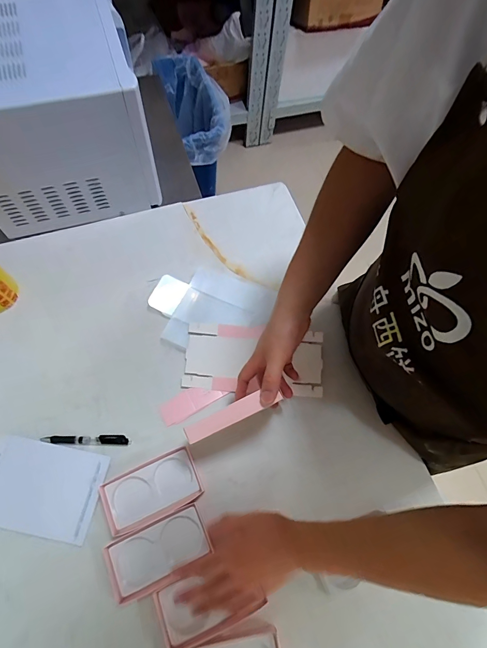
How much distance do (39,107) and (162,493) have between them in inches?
23.45

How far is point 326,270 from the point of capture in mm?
463

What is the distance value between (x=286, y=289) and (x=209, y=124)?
3.466 feet

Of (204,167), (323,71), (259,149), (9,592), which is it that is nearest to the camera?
(9,592)

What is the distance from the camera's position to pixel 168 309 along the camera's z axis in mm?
638

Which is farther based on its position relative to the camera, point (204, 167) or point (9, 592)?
point (204, 167)

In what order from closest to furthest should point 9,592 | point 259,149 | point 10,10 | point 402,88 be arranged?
1. point 402,88
2. point 9,592
3. point 10,10
4. point 259,149

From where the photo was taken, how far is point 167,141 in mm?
1491

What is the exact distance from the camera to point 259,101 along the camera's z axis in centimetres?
174.1

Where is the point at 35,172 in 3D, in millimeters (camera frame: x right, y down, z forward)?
(-357, -259, 602)

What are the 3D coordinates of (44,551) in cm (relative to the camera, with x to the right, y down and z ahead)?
(-29.2, 33.5, 47.5)

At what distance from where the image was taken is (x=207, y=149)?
128.2cm

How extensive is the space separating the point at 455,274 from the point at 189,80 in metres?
1.476

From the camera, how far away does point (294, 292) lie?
0.463 metres

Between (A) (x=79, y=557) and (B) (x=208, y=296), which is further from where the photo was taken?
(B) (x=208, y=296)

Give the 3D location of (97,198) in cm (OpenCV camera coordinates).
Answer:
(-29.2, -24.7, 69.4)

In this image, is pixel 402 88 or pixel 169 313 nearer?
pixel 402 88

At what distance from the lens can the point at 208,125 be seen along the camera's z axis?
49.71 inches

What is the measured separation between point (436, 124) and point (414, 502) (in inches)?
19.98

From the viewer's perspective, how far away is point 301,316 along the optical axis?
46.8cm

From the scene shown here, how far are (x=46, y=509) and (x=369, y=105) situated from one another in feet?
2.172

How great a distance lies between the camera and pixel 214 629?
1.423 feet

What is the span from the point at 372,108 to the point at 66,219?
61.3cm
